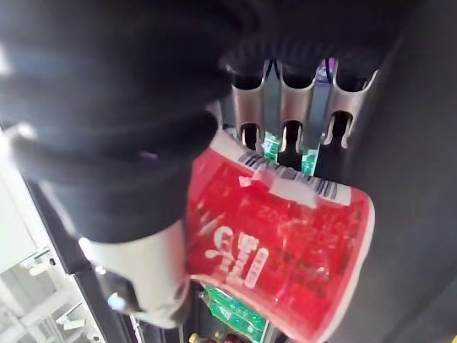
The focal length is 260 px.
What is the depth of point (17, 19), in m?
0.039
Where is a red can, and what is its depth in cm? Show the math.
Location: (279, 249)
Opposite edges: (243, 300), (297, 173)
Span in pixels = √((297 − 243)² + (300 − 173)²) = 138 px
Actual span ≈ 4.9 cm
Depth = focal length × actual span / span in pixels = 260 × 4.9 / 138 = 9.2 cm
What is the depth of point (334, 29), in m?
0.068
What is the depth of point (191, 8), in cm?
4.5
